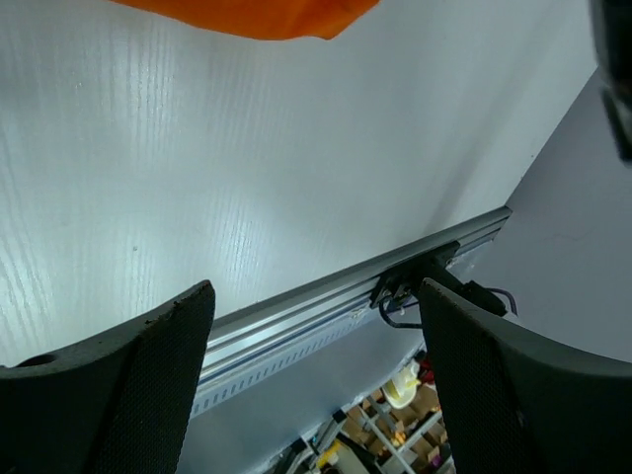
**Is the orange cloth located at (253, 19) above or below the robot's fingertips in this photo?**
above

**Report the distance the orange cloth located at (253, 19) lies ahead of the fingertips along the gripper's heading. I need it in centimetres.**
8.5 centimetres

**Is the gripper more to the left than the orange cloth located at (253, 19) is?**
no

